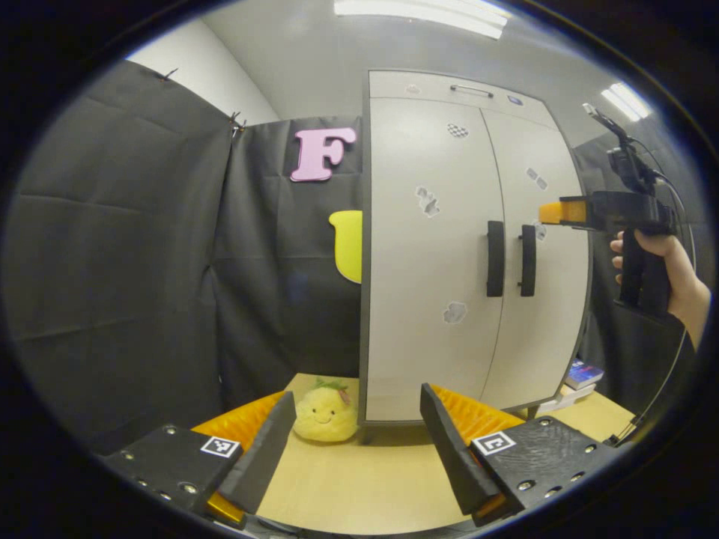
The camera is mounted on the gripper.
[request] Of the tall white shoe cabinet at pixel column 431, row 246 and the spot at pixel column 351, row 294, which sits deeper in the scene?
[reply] the spot at pixel column 351, row 294
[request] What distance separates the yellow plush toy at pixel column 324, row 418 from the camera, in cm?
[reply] approx. 49.5 centimetres
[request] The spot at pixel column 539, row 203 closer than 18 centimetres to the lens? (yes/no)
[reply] no
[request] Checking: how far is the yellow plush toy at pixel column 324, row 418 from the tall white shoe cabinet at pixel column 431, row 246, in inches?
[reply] approx. 20.8 inches
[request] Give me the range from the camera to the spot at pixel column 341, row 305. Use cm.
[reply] approx. 93.5 centimetres
